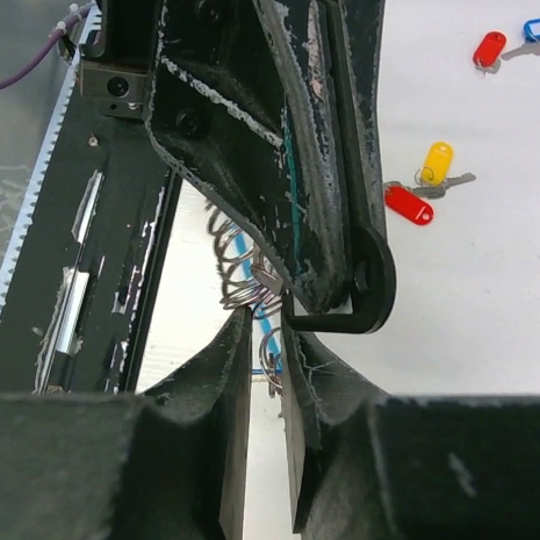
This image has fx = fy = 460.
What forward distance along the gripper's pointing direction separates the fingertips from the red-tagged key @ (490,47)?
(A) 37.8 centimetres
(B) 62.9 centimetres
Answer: (A) 37.8 centimetres
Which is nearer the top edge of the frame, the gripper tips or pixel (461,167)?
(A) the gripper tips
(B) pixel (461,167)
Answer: (B) pixel (461,167)
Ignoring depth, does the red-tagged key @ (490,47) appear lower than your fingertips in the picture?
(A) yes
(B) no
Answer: (B) no
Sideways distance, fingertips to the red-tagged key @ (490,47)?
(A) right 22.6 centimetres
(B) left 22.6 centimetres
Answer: (A) right 22.6 centimetres
